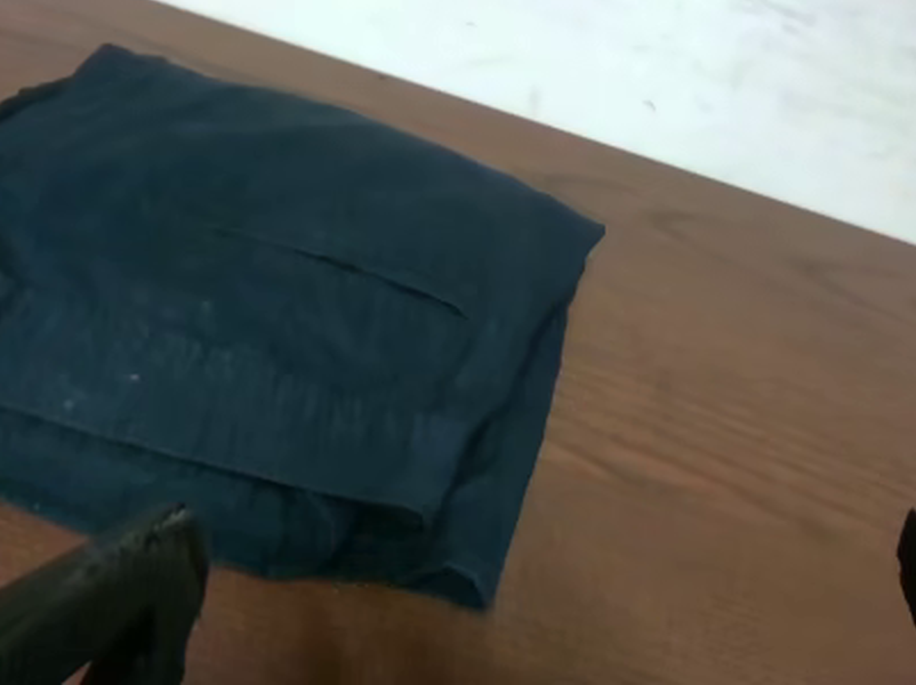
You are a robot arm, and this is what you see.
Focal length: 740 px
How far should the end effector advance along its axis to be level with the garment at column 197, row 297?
16.9 centimeters
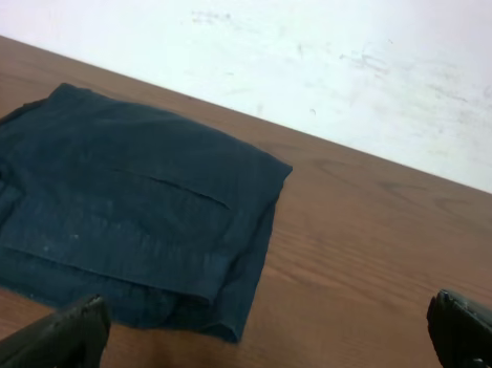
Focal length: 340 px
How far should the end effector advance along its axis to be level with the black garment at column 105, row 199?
16.9 centimeters
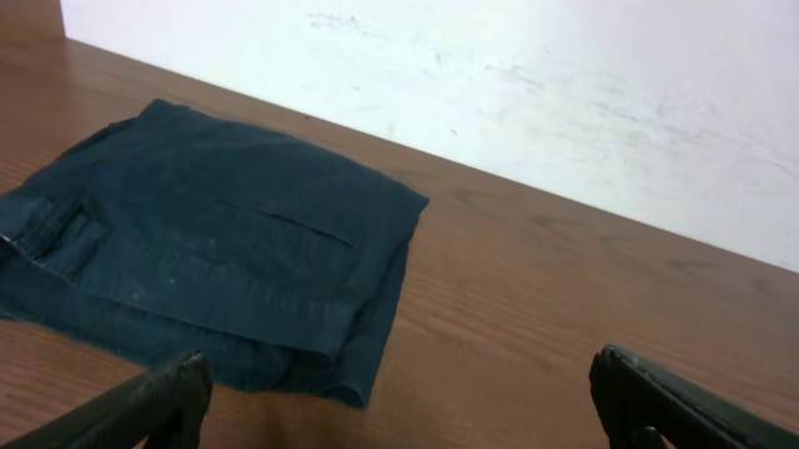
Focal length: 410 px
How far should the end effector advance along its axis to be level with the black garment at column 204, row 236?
16.8 centimeters
